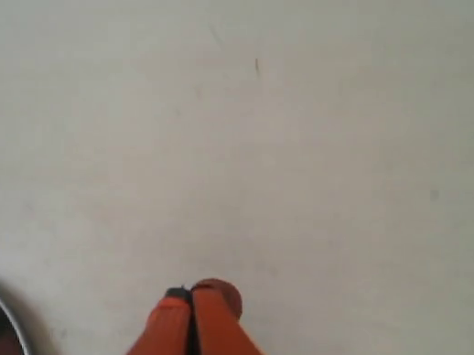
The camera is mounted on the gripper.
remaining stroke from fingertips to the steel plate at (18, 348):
18.6 centimeters
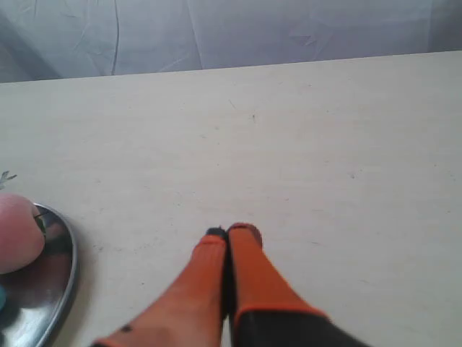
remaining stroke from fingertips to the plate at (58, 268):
20.4 centimeters
